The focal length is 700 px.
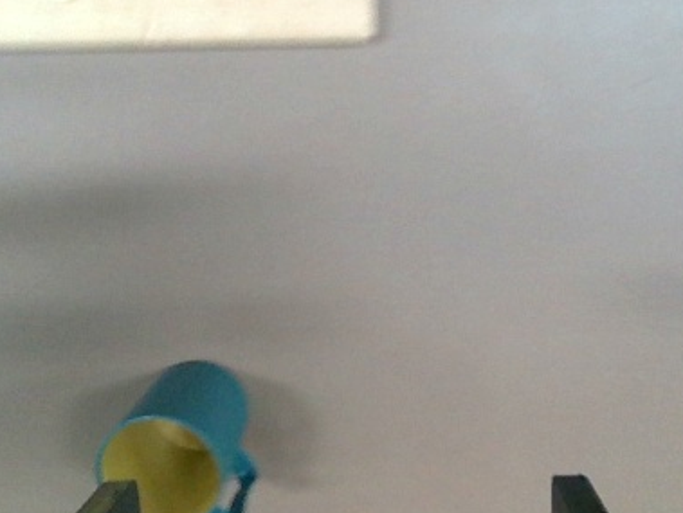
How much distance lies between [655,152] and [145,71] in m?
0.355

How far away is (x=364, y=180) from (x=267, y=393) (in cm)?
17.8

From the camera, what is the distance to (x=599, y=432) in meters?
0.523

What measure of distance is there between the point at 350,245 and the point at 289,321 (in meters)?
0.073

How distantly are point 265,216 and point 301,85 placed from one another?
0.313ft

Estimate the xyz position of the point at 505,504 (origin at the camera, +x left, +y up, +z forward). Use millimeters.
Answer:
(-129, -195, 544)

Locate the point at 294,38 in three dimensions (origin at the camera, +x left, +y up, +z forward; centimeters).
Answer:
(3.0, 14.3, 45.6)

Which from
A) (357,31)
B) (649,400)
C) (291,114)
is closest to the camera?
(357,31)

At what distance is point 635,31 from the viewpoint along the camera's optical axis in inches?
17.66

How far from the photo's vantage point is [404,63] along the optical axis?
466mm

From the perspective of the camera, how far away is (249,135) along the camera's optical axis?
486 millimetres

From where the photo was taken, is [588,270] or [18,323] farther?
[18,323]

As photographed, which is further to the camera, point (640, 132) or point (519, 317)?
point (519, 317)

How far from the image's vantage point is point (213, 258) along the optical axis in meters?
0.510

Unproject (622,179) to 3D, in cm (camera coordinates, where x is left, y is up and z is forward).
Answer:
(-19.7, 5.4, 47.4)

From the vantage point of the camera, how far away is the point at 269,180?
49.3 centimetres

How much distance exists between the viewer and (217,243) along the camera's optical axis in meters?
0.507

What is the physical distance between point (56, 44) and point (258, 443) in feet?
1.048

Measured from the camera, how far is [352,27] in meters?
0.450

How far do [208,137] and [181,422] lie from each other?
0.190 m

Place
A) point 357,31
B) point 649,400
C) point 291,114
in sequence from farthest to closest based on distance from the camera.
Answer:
point 649,400, point 291,114, point 357,31

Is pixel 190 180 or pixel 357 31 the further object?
pixel 190 180

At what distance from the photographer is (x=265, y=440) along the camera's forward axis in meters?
0.545
